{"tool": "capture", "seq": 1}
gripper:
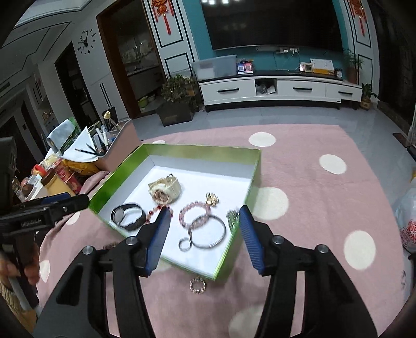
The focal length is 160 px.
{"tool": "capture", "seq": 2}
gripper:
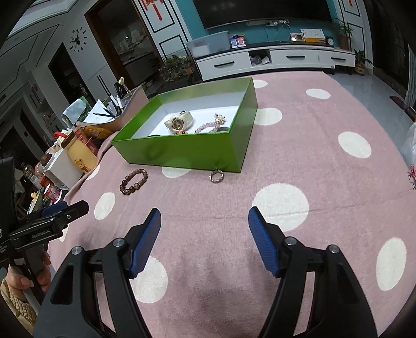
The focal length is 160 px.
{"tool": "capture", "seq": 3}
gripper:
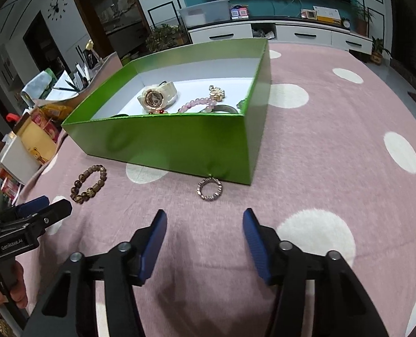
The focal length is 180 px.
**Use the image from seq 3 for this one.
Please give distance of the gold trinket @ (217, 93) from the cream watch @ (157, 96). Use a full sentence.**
The real-world distance between the gold trinket @ (217, 93) and the cream watch @ (157, 96) is approximately 92 mm.

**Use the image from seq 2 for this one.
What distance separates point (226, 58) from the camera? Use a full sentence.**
The depth of point (226, 58) is 1440 mm.

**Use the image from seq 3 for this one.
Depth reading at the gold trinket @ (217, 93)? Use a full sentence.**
The gold trinket @ (217, 93) appears at a camera distance of 227 mm.

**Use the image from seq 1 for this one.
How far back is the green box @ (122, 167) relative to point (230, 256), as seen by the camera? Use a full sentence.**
The additional distance from the camera to the green box @ (122, 167), beyond point (230, 256), is 164 mm.

